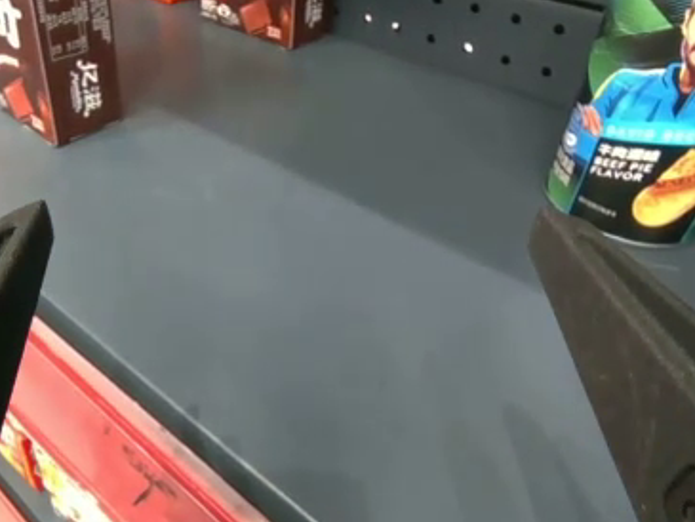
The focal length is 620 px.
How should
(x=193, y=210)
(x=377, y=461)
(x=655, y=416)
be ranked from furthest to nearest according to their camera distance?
(x=193, y=210) → (x=377, y=461) → (x=655, y=416)

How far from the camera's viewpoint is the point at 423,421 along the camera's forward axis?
205 mm

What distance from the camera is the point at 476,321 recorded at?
0.782 feet

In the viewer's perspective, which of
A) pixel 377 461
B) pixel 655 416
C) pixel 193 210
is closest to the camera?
pixel 655 416

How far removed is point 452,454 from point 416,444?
0.01 metres

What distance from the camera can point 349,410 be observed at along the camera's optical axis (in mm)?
205

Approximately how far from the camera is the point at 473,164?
1.023ft

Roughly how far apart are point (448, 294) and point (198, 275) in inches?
3.82

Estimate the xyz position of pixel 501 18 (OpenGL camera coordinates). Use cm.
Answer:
(9.5, 15.3, -40.4)

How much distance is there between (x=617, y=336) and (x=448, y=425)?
0.364ft

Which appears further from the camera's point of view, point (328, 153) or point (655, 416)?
point (328, 153)

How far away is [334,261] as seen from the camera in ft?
0.83

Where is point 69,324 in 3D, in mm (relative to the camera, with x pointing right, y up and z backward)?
(-108, -25, -230)

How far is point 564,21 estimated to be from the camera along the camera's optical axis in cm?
38.6

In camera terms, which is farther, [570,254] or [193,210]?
[193,210]

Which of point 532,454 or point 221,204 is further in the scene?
point 221,204

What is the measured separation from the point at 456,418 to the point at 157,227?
14.4 cm

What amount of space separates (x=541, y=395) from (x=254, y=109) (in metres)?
0.22

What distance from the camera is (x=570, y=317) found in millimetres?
116

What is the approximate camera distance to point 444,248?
0.27 metres

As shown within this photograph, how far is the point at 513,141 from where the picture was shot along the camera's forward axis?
0.33m

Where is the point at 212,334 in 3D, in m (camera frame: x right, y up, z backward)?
(-0.049, -0.027, -0.223)

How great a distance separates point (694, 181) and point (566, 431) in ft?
0.44
